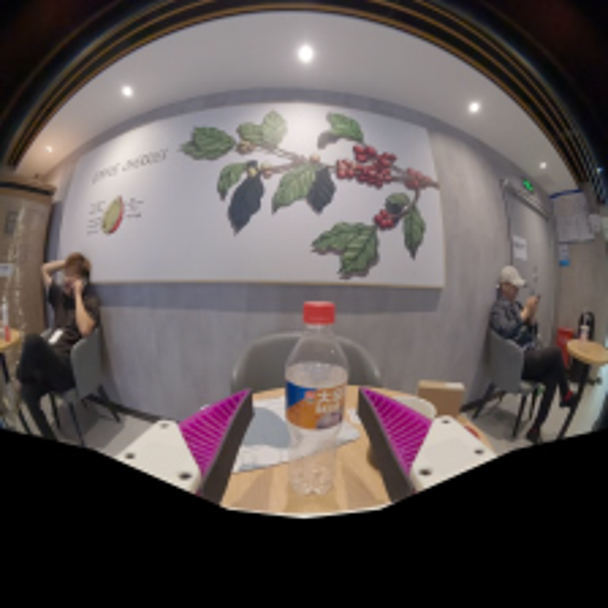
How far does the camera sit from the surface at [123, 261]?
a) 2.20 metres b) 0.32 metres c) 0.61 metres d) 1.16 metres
d)
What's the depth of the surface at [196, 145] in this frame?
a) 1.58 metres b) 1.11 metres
b)
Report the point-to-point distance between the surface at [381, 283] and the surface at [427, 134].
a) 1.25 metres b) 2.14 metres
a)
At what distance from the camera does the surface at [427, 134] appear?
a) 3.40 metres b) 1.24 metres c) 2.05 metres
b)
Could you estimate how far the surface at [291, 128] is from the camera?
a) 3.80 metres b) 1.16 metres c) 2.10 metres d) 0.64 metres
b)
